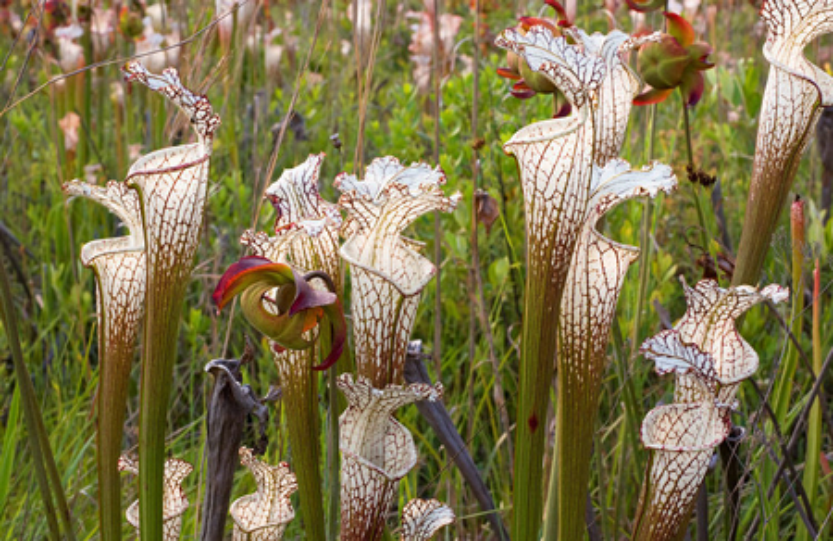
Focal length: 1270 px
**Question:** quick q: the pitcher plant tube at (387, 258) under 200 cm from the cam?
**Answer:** Yes

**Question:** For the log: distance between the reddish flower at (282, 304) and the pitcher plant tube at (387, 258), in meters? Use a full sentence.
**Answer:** A string stretched from the reddish flower at (282, 304) to the pitcher plant tube at (387, 258) would measure 0.100 m.

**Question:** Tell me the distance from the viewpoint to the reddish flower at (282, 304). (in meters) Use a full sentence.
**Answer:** The depth of the reddish flower at (282, 304) is 0.834 m.

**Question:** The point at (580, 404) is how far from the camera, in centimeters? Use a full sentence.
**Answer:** The point at (580, 404) sits 90.4 cm from the camera.

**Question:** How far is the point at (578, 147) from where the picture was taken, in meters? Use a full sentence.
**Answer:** Along the camera's viewing axis, the point at (578, 147) is 0.848 m out.

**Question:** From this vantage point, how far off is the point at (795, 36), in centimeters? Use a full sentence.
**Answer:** Looking through the camera, the point at (795, 36) is about 94.8 cm away.

